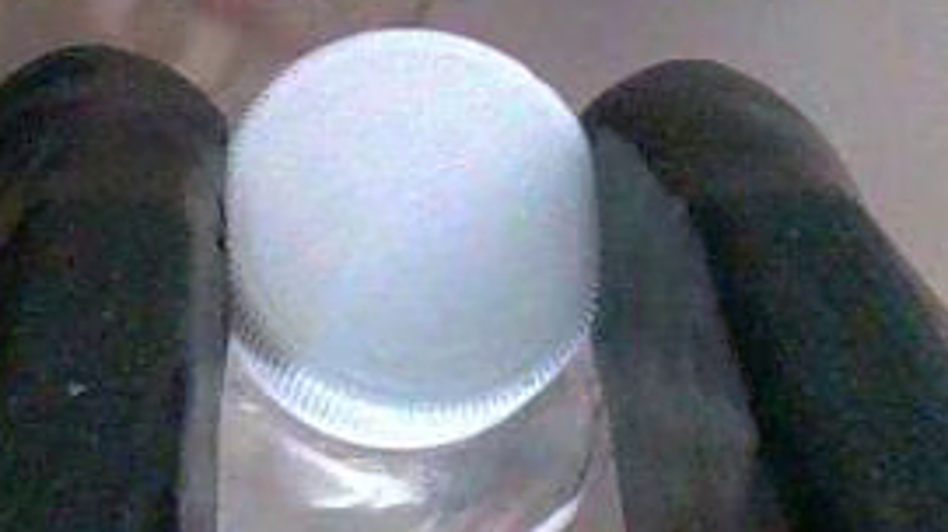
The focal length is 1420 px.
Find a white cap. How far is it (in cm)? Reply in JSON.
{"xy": [411, 180], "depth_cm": 9.7}
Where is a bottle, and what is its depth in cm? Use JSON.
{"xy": [411, 411], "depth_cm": 9.5}
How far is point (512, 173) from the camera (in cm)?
9.8
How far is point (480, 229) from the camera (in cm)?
9.6
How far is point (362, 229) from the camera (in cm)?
9.5
